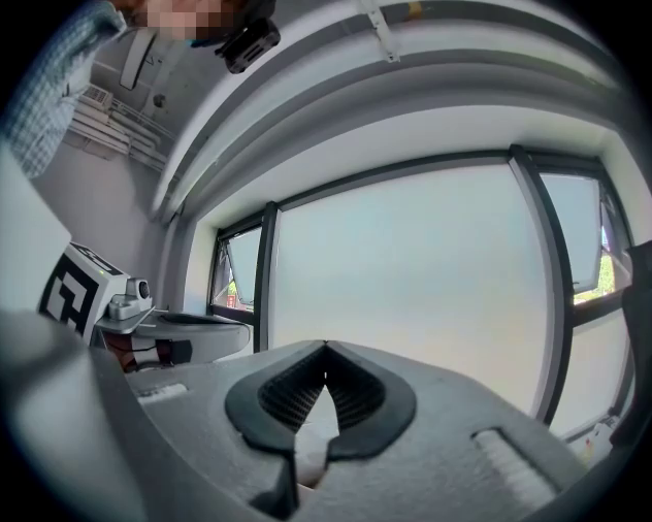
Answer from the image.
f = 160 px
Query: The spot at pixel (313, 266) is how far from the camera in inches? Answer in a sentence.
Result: The camera is 37.4 inches from the spot at pixel (313, 266).
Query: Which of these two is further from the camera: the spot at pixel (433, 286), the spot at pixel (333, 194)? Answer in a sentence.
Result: The spot at pixel (333, 194), it's more distant.
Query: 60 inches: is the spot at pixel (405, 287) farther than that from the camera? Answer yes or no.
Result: no
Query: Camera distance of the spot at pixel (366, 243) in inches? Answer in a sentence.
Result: The camera is 31.9 inches from the spot at pixel (366, 243).
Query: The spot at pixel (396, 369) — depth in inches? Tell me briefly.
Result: Close to 2.8 inches.
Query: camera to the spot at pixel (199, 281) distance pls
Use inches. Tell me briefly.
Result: About 53.7 inches from the camera.
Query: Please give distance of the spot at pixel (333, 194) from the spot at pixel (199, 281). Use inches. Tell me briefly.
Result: Best guess: 61.3 inches.
